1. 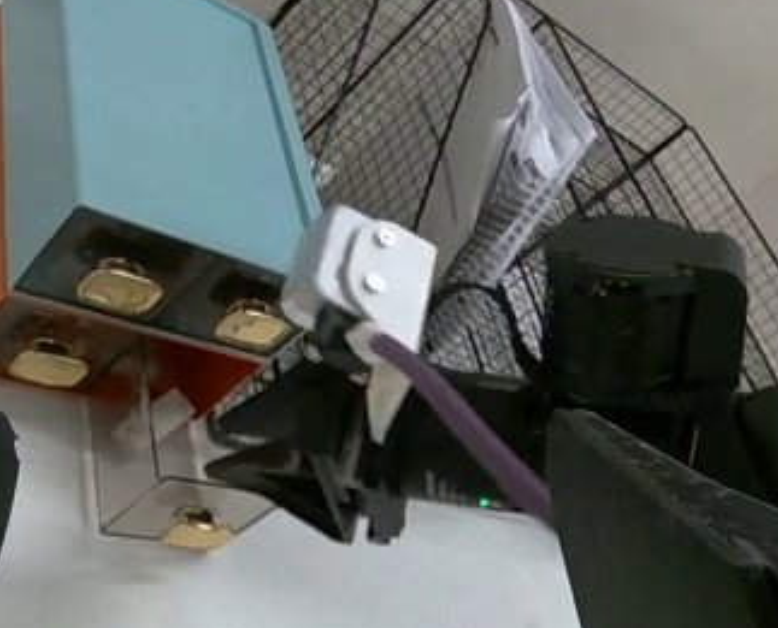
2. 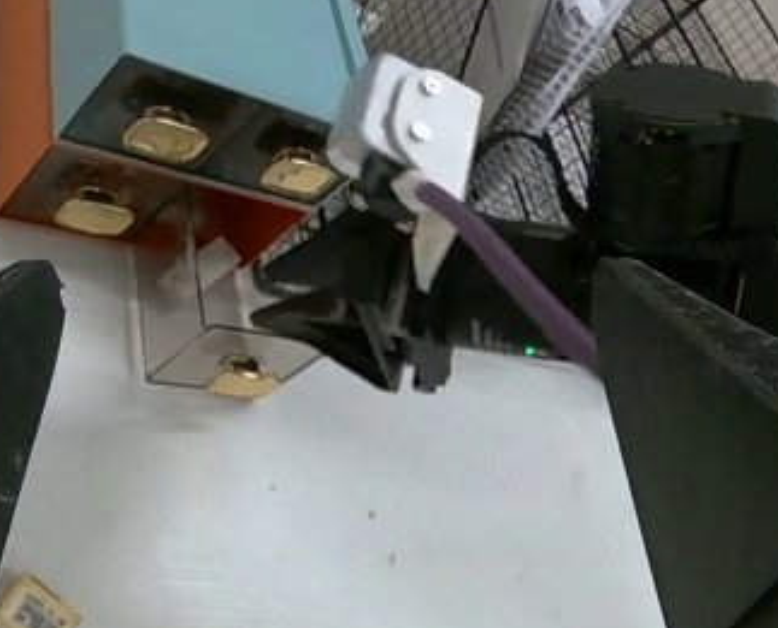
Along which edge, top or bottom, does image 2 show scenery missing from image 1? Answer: bottom
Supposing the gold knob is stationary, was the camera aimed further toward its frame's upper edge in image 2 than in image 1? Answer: no
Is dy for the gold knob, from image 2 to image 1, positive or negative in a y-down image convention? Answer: positive
